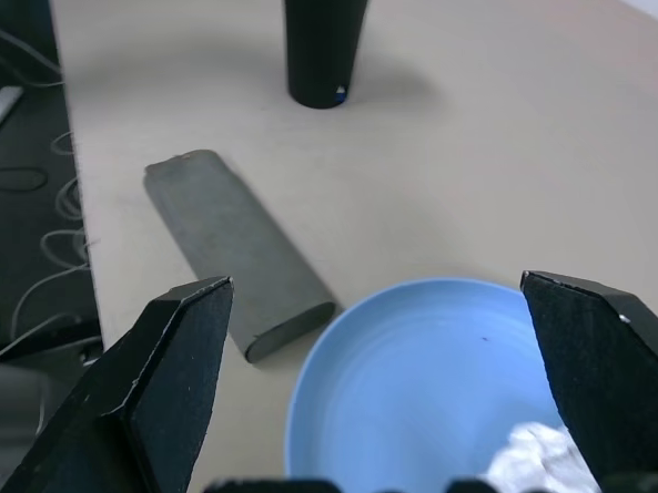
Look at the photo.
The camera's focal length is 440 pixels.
| camera-to-case at (234, 250) distance | 25.6 cm |
| deeper object, the spot at pixel (451, 371) vs the spot at pixel (500, 243) | the spot at pixel (500, 243) |
| the spot at pixel (165, 367) distance from lens | 6.7 cm |
| the spot at pixel (344, 427)–the case at (234, 250) distance | 11.5 cm |
| distance from camera to the spot at pixel (338, 240) | 29.6 cm |
